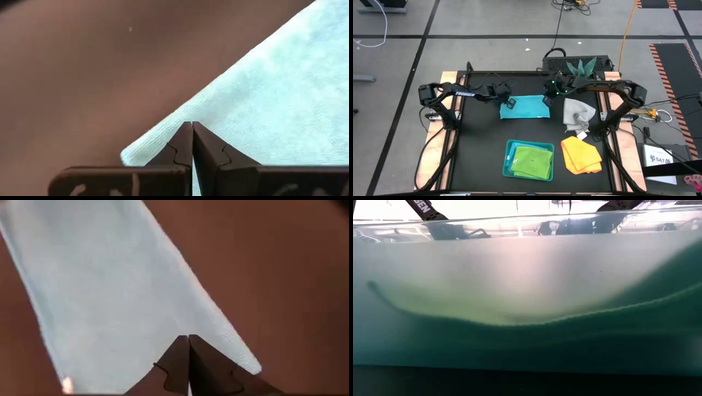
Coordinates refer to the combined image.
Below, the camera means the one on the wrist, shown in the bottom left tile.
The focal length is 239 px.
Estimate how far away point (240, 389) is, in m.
0.059
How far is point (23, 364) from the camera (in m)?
0.223
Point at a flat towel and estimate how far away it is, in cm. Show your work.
Location: (111, 288)
Endpoints: (37, 318), (182, 258)
Apparent size = √((182 - 37)² + (318 - 258)²) = 157 px
Physical size ≈ 15.4 cm
Depth = focal length · physical size / apparent size = 239 · 15.4 / 157 = 23.4 cm
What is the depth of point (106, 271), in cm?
23.6
